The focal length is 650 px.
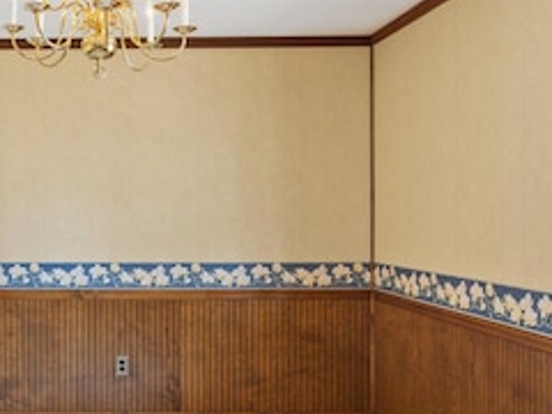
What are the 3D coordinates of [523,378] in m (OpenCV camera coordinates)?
(0.99, 0.73, 3.16)

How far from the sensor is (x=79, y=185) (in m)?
4.18

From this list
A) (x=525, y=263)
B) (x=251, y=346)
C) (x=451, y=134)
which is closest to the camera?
(x=525, y=263)

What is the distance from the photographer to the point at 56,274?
413 cm

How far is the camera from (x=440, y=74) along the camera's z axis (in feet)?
12.6

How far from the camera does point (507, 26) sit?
3.28 meters

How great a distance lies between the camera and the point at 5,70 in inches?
160

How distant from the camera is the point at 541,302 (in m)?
3.06

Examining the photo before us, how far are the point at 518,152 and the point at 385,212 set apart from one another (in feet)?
4.49

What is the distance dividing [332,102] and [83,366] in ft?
7.91

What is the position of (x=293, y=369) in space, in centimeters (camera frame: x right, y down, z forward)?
(7, 107, 448)

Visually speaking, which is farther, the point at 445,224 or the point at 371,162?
the point at 371,162

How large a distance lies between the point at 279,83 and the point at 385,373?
1.98 metres

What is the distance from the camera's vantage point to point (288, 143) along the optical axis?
4534 mm

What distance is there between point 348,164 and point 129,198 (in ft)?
4.84

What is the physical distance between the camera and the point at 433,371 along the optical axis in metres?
3.87

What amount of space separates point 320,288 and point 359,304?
0.27m

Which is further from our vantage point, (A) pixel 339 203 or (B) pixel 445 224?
(A) pixel 339 203

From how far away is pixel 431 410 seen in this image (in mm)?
3876

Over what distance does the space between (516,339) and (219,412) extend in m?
1.95

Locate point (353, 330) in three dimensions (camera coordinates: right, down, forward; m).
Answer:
(0.45, 0.81, 4.59)

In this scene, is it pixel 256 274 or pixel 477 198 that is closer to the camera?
pixel 477 198

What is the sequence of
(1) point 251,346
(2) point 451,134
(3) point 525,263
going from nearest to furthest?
(3) point 525,263
(2) point 451,134
(1) point 251,346
